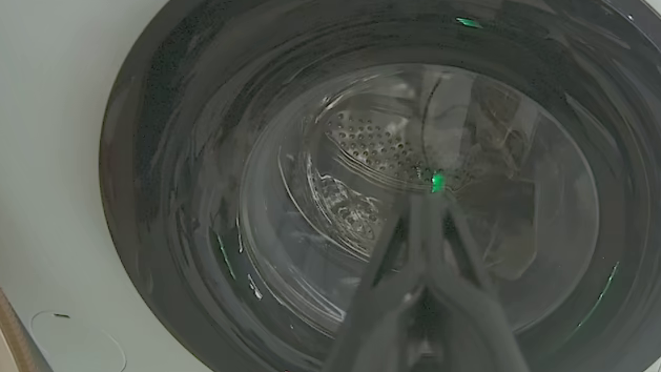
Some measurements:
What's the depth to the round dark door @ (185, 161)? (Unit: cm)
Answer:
43.3
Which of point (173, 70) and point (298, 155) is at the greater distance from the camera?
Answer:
point (298, 155)
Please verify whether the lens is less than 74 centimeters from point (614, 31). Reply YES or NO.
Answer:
YES.
